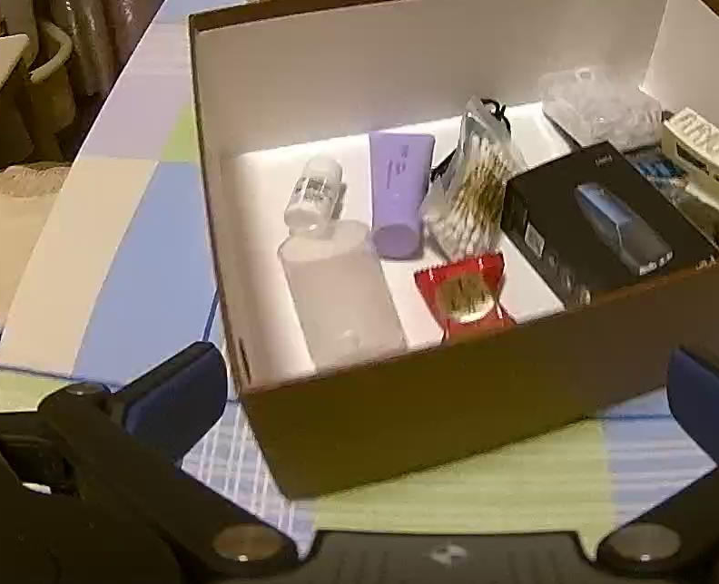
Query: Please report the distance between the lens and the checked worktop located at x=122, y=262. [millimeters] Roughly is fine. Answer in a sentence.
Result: That's 409 millimetres.
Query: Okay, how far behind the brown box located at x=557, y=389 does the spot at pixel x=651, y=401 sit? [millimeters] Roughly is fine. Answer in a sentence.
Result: That's about 52 millimetres.
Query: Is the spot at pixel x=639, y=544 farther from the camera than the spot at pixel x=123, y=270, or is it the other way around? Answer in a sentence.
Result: That would be the spot at pixel x=123, y=270.
